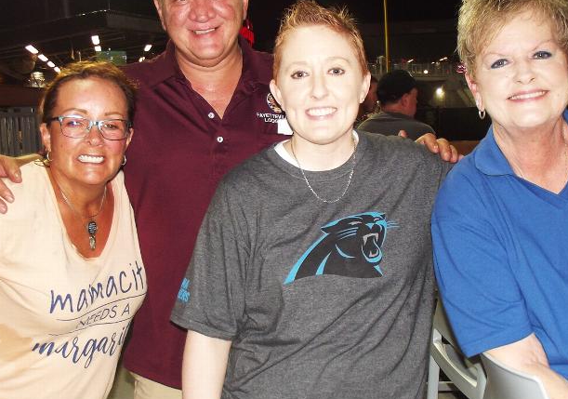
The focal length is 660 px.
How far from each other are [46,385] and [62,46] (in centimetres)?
1004

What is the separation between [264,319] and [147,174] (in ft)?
3.01

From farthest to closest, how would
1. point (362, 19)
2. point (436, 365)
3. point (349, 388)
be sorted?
point (362, 19), point (436, 365), point (349, 388)

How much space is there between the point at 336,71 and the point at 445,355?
1.55m

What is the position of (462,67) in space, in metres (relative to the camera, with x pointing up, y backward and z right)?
(0.41, -2.04, 0.55)

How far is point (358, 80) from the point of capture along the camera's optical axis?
1740 mm

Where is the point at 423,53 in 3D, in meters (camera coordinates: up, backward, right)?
(10.67, -48.54, 10.24)

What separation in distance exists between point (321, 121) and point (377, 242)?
0.34 metres

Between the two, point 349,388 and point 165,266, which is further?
point 165,266

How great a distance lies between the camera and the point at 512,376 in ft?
4.80

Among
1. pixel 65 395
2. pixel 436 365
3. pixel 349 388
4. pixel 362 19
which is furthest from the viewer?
pixel 362 19

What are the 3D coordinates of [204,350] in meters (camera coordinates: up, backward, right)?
(-0.38, -1.65, -0.20)

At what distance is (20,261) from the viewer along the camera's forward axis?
2.00 metres

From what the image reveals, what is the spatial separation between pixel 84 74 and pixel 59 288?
0.71 metres

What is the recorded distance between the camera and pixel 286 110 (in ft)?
5.79

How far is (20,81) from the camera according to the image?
11449mm

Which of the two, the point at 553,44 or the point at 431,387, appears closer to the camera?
the point at 553,44

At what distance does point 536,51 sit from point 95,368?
1676mm

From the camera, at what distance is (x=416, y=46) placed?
48.8m

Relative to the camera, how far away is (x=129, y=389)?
4792 mm

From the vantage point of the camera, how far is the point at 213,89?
8.30 ft

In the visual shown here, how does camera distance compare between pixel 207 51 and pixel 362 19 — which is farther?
pixel 362 19

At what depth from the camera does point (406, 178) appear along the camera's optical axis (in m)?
1.81
